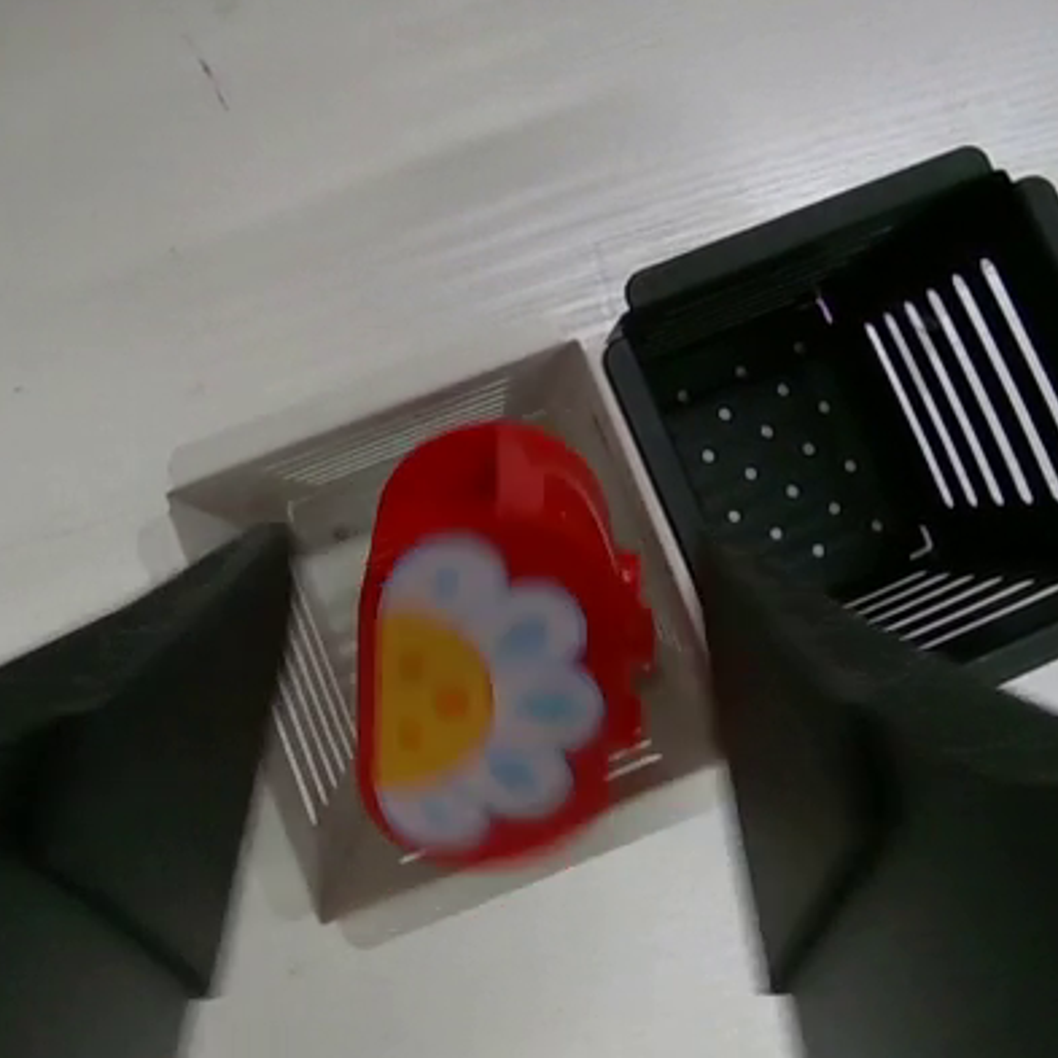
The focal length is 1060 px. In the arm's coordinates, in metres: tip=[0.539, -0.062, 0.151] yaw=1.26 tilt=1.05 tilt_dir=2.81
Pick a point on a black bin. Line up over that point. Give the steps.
Black bin: at (884, 389)
Spot straight below the gripper: (488, 544)
Error right in the picture ≈ 0.100 m
Error up in the picture ≈ 0.044 m
Picture right, in the arm's axes = (cos(yaw), sin(yaw)) = (cos(1.26), sin(1.26)) = (0.306, 0.952)
Picture up, in the arm's axes = (-sin(yaw), cos(yaw)) = (-0.952, 0.306)
Move = error right × picture right + error up × picture up = 0.100 × (0.306, 0.952) + 0.044 × (-0.952, 0.306) = (-0.011, 0.109) m
Goal = tip + move = (0.539, -0.062) + (-0.011, 0.109) = (0.528, 0.047) m
Length of the move = √((-0.011)² + 0.109²) = 0.110 m
Already lined up (within 0.02 m)? 0.110 ≥ 0.02, so no
